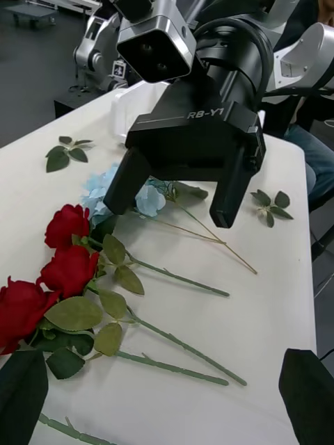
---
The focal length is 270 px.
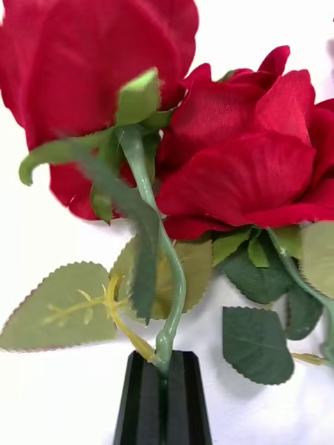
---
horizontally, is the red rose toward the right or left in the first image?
left

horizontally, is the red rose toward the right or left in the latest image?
right

